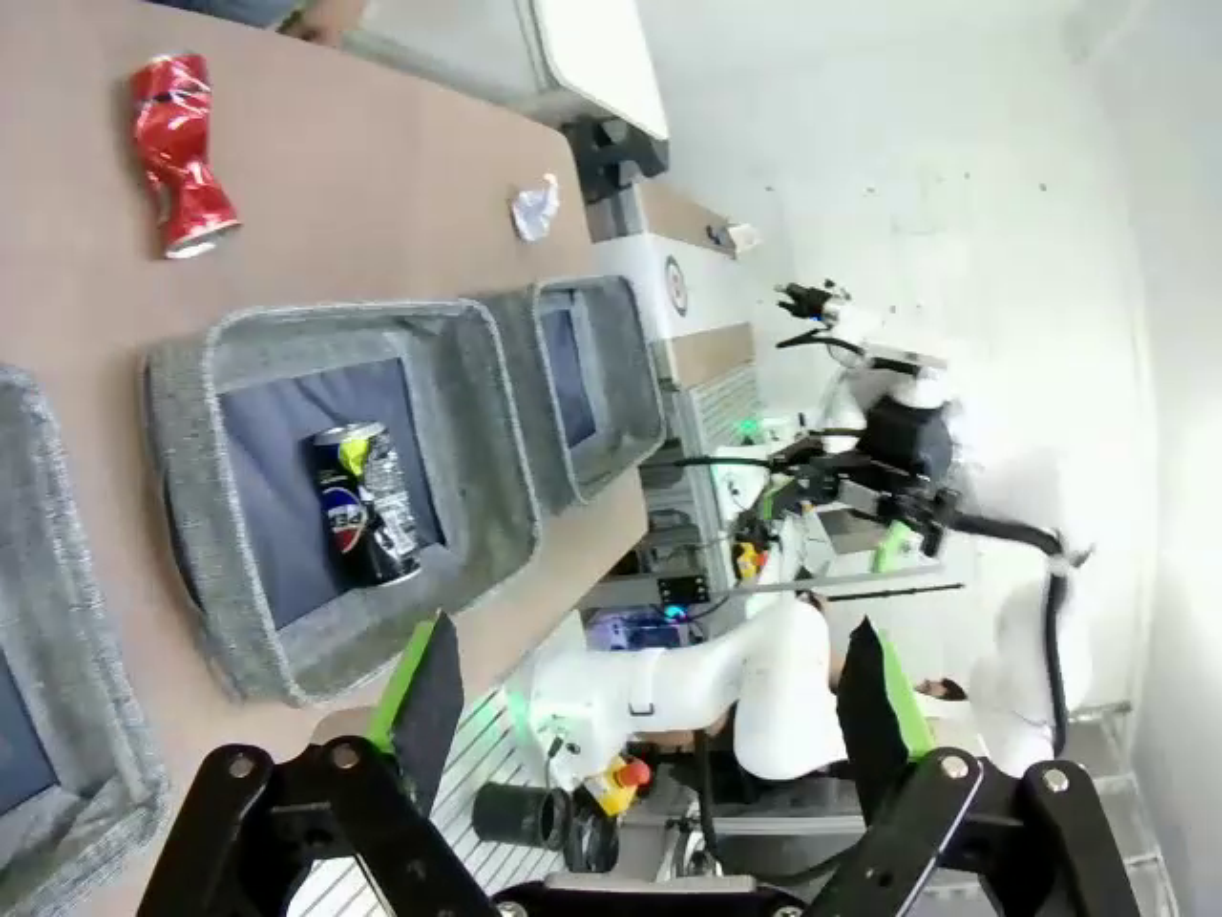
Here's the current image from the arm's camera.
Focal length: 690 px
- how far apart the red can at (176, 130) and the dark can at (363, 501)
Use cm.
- About 27.3 cm
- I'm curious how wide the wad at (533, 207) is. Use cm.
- About 5.5 cm
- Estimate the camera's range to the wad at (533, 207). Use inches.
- About 29.8 in
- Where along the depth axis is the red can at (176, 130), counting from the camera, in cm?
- About 31.8 cm
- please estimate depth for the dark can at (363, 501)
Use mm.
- About 449 mm
